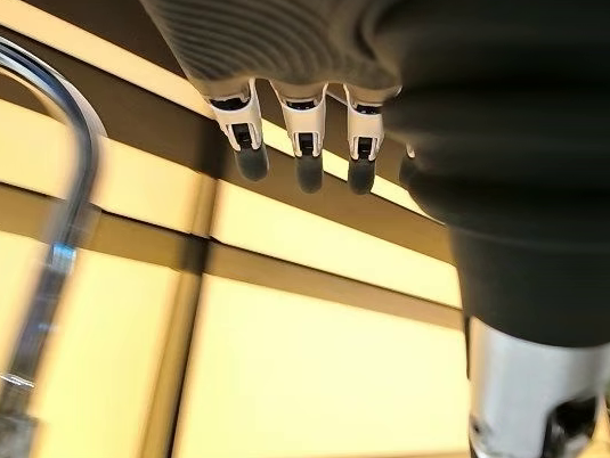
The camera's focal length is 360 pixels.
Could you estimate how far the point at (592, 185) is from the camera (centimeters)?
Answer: 6.1 cm
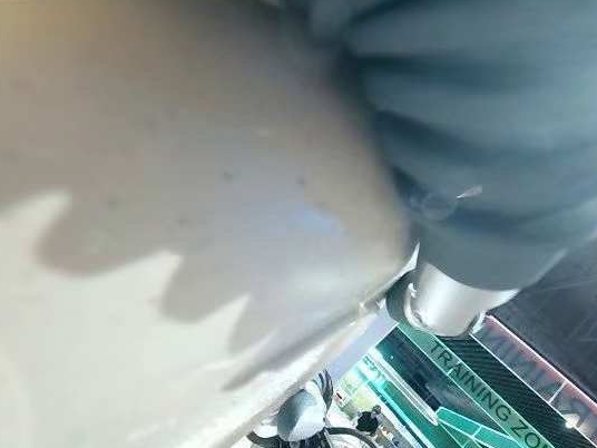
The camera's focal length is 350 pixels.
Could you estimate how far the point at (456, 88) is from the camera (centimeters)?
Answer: 7.6 cm
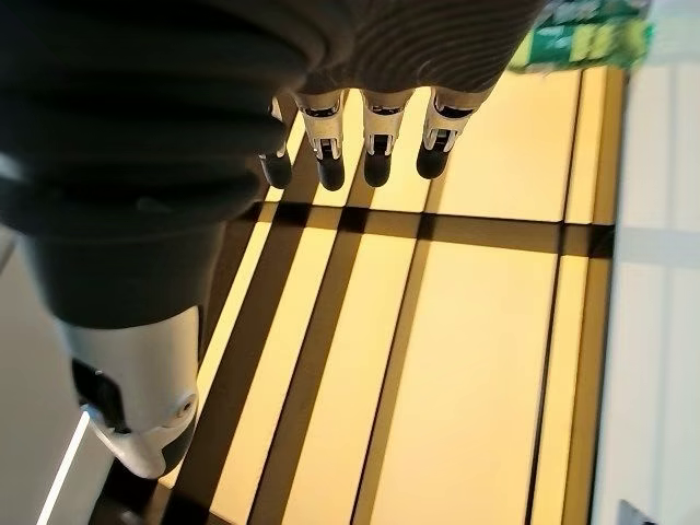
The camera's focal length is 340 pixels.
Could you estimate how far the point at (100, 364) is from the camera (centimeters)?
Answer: 6.4 cm
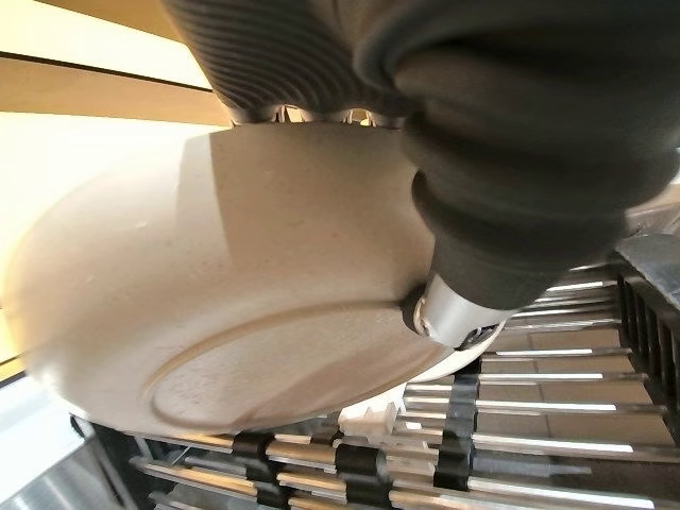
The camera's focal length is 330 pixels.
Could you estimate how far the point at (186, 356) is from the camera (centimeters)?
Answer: 11.3 cm
